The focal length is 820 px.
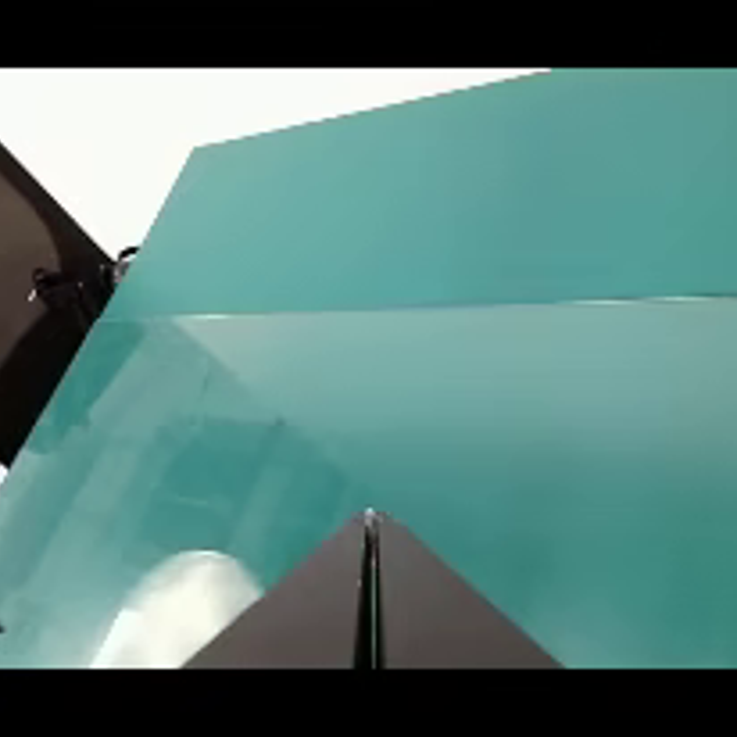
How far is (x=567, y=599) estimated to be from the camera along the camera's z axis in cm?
55.2

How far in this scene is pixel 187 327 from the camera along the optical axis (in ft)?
3.16

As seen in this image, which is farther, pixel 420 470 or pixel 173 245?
pixel 173 245

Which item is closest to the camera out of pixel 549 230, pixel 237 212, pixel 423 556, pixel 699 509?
pixel 423 556

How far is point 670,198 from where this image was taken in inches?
27.19

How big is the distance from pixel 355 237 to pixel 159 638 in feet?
1.50

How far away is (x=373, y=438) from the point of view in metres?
0.72

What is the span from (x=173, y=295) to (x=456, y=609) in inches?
37.17

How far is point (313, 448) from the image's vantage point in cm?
74.8

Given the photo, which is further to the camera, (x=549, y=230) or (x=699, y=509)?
(x=549, y=230)

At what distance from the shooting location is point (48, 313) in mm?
1661

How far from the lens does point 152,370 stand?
3.128 feet

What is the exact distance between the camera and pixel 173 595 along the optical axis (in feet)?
2.40

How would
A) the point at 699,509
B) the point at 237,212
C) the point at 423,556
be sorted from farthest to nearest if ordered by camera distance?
the point at 237,212 → the point at 699,509 → the point at 423,556

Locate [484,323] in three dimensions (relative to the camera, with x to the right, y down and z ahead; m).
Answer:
(0.102, -0.039, 0.730)

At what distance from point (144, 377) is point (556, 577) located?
1.863 feet

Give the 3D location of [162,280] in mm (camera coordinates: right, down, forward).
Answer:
(-265, -113, 1053)

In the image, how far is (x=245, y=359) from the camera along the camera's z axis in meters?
0.88

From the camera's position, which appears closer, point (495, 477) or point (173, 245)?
point (495, 477)

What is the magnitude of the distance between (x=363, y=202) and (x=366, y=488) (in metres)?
0.37

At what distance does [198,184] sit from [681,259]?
27.82 inches

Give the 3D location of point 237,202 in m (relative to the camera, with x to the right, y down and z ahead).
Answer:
(-0.169, -0.214, 1.063)

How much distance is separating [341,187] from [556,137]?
259 mm
